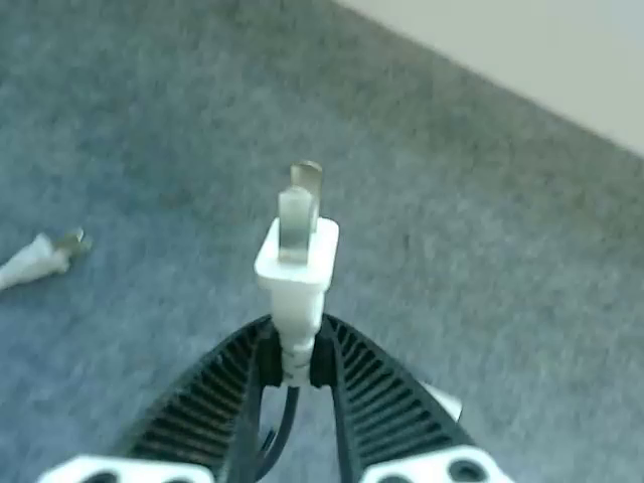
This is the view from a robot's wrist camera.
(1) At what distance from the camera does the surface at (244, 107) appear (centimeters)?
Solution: Around 31.5 cm.
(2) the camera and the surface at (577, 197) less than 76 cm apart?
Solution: yes
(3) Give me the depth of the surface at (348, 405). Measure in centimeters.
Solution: It's about 9.4 cm away.
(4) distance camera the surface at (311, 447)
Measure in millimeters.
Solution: I'd estimate 238 mm.
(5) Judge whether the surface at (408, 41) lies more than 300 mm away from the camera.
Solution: yes
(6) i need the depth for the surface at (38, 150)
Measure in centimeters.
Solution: Depth: 27.2 cm.
